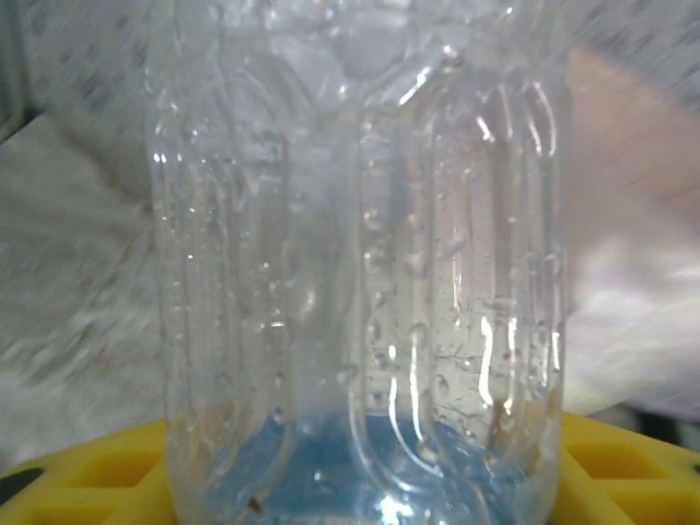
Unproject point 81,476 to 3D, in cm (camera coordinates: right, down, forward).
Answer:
(-4.1, 3.2, 6.3)

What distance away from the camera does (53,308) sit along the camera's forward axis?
1.155 feet

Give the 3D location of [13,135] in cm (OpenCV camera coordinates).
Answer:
(-36.6, -13.7, 45.4)

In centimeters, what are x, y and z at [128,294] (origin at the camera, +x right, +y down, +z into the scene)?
(-20.5, 2.9, 38.6)

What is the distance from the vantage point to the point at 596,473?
0.071m

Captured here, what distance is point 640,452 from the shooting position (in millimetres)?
66

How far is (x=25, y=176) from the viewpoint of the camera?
1.377ft

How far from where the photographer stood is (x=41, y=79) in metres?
0.475

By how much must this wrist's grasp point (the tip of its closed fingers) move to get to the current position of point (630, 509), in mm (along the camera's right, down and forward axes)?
(36, -2, -36)

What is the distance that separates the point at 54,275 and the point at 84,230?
5.7 centimetres

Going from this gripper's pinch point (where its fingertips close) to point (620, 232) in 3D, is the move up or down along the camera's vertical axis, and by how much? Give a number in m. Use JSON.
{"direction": "up", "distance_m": 0.065}

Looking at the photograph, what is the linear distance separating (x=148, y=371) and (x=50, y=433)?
75 mm

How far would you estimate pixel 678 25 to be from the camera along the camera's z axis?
1.237ft

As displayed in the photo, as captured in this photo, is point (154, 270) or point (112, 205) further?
point (112, 205)

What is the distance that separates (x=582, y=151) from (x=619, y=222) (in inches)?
3.07

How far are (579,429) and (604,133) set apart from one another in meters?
0.400

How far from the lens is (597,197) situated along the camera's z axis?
421 millimetres

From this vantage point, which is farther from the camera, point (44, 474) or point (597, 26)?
point (597, 26)

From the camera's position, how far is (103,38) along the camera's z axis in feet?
1.436

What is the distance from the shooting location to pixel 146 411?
1.091 feet

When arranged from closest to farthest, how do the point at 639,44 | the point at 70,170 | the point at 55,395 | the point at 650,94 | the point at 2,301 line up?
the point at 55,395 → the point at 2,301 → the point at 650,94 → the point at 639,44 → the point at 70,170

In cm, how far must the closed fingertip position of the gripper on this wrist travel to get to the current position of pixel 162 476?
4.3

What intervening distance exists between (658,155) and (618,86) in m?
0.073

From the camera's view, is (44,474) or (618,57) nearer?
(44,474)

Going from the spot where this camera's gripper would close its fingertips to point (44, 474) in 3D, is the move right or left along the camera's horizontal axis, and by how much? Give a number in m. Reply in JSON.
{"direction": "left", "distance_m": 0.047}

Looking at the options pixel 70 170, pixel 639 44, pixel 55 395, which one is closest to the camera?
pixel 55 395

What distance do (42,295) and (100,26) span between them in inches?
10.89
